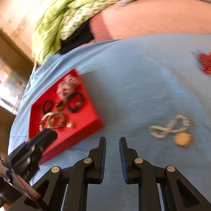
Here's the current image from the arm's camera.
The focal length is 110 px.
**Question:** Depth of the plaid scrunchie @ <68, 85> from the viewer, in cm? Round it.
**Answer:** 30 cm

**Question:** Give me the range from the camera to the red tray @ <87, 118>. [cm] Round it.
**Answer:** 24 cm

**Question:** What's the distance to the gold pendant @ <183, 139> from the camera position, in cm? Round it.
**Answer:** 13 cm

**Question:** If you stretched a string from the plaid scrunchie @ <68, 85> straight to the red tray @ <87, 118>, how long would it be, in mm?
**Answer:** 124 mm

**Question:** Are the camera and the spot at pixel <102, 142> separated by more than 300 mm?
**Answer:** no

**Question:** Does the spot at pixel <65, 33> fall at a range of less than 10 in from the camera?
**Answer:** no

